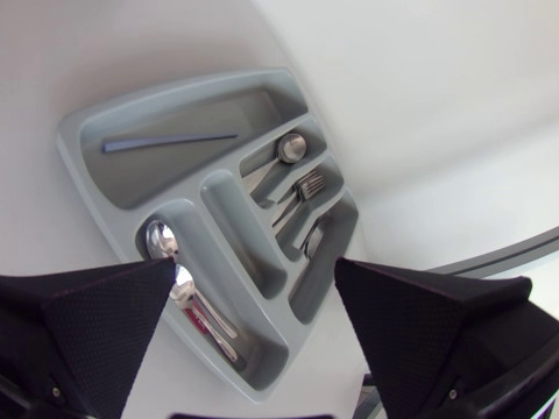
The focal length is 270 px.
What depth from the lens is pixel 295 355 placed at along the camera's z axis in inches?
9.43

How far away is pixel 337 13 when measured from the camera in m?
0.495

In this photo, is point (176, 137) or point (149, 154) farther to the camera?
point (176, 137)

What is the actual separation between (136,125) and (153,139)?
0.067 feet

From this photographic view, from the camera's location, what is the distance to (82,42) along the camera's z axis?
0.164 metres

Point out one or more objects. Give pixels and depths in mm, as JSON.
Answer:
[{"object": "thin blue-grey stick", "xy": [170, 142], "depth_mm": 232}, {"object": "tray", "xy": [87, 151], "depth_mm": 162}, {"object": "fork", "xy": [302, 190], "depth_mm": 399}]

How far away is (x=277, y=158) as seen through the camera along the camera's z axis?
37.1cm

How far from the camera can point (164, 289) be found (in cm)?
9.0

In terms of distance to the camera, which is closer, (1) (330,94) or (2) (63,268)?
(2) (63,268)

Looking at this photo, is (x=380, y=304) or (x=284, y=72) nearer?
(x=380, y=304)

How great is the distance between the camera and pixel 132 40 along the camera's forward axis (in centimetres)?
21.6

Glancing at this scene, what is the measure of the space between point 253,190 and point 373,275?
248mm

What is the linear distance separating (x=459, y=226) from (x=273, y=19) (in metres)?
0.784

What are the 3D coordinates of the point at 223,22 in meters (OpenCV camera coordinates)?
(-0.095, -0.335, 0.382)

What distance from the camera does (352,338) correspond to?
447 mm

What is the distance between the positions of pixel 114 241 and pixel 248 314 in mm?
138

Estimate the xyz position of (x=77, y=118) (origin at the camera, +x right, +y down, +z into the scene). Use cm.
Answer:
(-13.4, -6.0, 13.1)

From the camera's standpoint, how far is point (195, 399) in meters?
0.180
